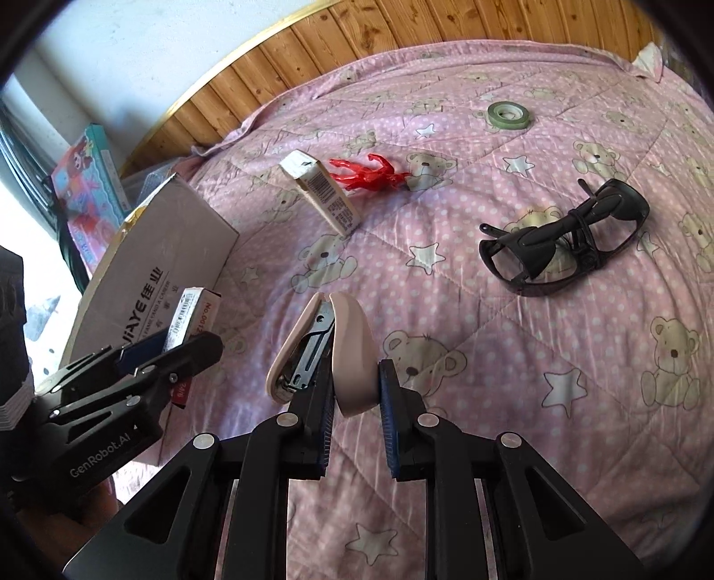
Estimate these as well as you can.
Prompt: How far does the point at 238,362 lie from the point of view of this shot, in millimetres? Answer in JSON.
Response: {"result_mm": 217}

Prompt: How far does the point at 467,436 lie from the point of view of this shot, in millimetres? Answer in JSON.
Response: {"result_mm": 73}

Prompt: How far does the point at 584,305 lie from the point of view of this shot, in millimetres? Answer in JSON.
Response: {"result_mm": 120}

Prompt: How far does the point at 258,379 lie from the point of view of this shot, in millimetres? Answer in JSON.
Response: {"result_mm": 199}

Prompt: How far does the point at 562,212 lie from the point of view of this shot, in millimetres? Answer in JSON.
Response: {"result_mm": 152}

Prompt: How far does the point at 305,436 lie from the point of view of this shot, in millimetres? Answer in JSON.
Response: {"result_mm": 74}

